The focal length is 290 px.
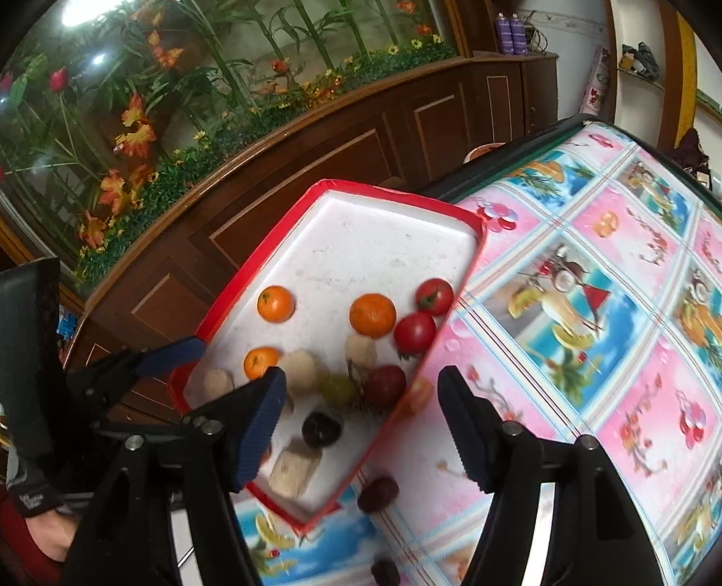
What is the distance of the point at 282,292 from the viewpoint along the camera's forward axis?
0.246 meters

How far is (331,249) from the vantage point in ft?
0.955

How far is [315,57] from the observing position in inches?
26.56

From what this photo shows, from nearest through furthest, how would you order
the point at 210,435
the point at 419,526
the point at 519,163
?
the point at 210,435 → the point at 419,526 → the point at 519,163

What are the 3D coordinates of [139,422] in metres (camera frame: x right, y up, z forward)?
(-0.927, -0.534, 0.827)

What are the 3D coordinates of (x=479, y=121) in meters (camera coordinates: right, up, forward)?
(0.541, 0.790, 1.053)

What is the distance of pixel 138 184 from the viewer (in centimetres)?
60.0

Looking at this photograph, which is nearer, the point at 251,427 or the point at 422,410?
the point at 251,427

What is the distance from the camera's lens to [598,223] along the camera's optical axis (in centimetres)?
21.8

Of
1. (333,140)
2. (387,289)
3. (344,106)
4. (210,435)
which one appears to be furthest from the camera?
(333,140)

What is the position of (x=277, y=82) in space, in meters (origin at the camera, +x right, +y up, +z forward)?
(-0.254, 0.650, 0.672)

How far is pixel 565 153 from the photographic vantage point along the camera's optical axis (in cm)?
27.9

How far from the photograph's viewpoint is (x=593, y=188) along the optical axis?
0.240 metres

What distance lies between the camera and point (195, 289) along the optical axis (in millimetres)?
865

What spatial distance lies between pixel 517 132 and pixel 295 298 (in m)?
1.369

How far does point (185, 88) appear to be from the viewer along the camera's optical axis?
20.65 inches

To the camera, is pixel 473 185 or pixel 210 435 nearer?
pixel 210 435

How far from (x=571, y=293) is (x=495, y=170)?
0.607 feet

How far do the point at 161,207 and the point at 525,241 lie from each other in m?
0.891

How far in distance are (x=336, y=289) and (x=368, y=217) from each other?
0.093 m

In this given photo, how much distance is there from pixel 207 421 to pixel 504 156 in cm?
40.5

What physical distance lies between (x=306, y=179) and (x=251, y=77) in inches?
15.77

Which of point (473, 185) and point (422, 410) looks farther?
point (473, 185)
